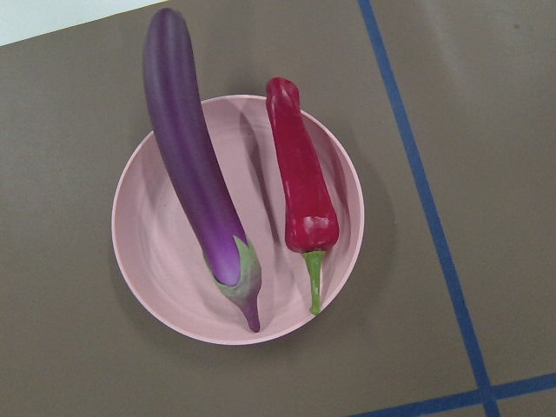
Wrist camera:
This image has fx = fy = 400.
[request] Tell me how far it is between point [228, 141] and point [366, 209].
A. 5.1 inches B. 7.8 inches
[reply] A
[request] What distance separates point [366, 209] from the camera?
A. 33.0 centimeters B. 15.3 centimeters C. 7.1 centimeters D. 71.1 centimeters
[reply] A
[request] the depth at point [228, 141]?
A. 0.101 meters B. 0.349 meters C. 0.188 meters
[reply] B
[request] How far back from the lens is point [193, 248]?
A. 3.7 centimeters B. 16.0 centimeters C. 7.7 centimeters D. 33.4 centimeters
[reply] D
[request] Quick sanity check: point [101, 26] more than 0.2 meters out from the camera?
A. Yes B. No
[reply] A
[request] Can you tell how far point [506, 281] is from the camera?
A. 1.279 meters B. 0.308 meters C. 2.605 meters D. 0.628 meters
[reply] B
